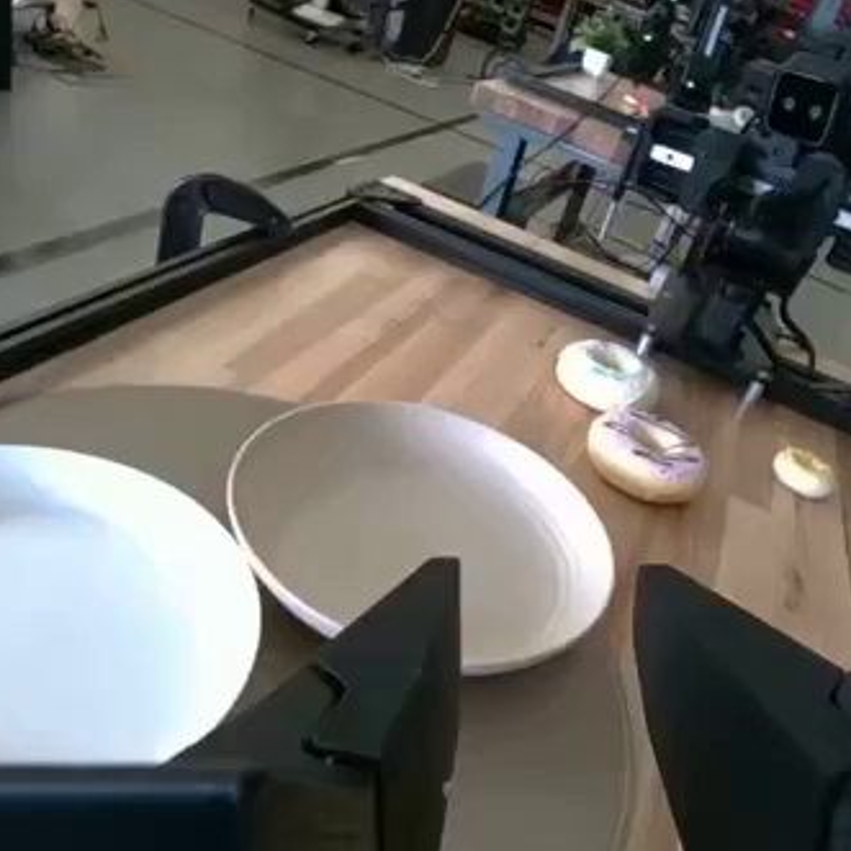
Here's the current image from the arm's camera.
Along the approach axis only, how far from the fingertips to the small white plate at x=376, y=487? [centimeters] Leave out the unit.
34.6
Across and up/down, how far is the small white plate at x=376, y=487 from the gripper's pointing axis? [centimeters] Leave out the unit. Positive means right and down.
[-7.6, 12.0]
